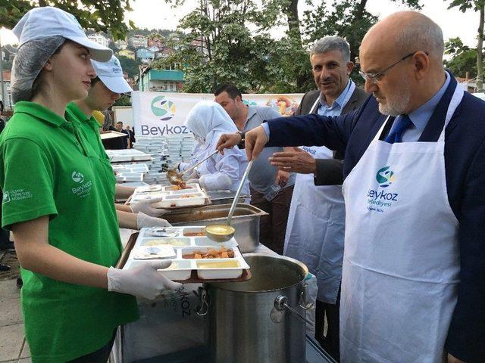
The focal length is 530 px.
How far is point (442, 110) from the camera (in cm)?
135.8
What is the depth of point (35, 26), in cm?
133.9
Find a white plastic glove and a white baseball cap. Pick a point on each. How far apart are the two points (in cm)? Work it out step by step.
White plastic glove: pixel (141, 280), depth ≈ 129.2 cm
White baseball cap: pixel (57, 27), depth ≈ 133.4 cm
Gap in the image plane ≈ 67.2 cm
Depth gap = 133.4 − 129.2 = 4.2 cm
Total distance = √(gap in the image plane² + depth gap²) = √(67.2² + 4.2²) = 67.3 cm
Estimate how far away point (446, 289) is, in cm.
133.7
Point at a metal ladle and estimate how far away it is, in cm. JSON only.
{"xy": [226, 228], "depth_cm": 162.8}
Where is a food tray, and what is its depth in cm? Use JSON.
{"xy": [185, 261], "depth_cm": 139.5}
